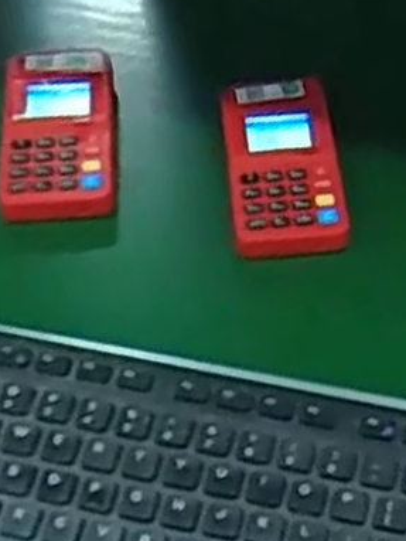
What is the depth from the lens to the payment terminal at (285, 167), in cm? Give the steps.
Edge pixels: (276, 81), (294, 256)
Actual size parallel to the image plane ≈ 10.0 cm
Size in pixels = √((294 − 276)² + (256 − 81)²) = 176 px
Focal length ≈ 1060 px
Distance from the camera = focal length × actual size / size in pixels = 1060 × 10.0 / 176 = 60.2 cm
